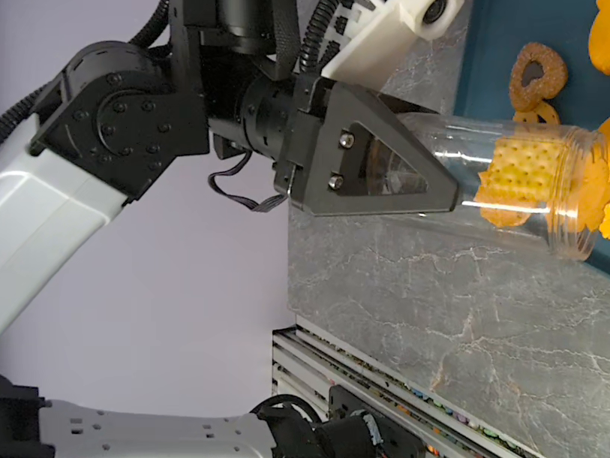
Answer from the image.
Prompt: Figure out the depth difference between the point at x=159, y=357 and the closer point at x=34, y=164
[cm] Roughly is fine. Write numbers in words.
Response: Fifty-three centimetres.

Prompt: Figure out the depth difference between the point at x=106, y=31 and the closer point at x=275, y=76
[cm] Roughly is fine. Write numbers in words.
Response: Forty-five centimetres.

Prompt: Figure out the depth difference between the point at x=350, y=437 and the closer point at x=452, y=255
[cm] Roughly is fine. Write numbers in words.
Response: Ten centimetres.

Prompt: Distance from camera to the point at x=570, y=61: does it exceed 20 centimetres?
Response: Yes.

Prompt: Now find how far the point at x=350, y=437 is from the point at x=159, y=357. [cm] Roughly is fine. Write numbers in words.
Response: Thirty-six centimetres.

